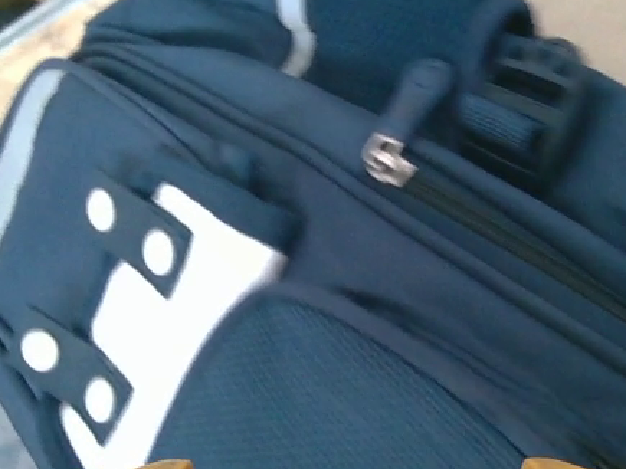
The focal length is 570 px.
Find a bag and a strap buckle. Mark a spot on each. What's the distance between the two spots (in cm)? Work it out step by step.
Bag: pixel (325, 236), depth ≈ 15.9 cm
Strap buckle: pixel (521, 120), depth ≈ 14.6 cm
Gap across the image ≈ 5.9 cm
Depth gap = 15.9 - 14.6 = 1.3 cm
Distance = √(gap across the image² + depth gap²) = √(5.9² + 1.3²) = 6.0 cm
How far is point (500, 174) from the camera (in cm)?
15.5
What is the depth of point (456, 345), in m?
0.133
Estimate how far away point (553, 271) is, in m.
0.133
